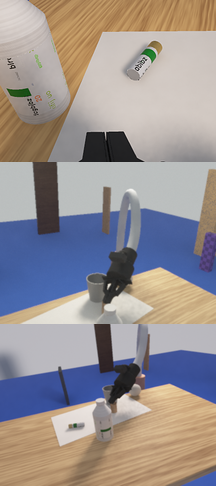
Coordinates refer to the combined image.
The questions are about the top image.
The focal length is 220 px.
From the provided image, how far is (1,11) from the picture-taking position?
165 mm

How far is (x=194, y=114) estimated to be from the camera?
8.81 inches

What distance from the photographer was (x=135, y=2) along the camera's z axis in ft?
1.45

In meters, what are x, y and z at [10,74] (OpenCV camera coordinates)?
(-0.086, -0.006, 0.189)

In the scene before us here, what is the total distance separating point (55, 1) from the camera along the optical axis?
50.5 centimetres

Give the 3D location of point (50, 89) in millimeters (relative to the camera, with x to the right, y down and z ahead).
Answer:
(-57, 9, 217)

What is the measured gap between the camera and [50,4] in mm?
493

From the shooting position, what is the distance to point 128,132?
0.22m

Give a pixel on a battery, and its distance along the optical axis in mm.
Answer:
(144, 60), 268 mm

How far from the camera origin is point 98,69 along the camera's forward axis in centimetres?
29.3

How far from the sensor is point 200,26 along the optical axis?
0.34 m

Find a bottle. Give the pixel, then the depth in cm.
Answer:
[18, 48], 17.5 cm

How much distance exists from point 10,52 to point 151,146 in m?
0.15
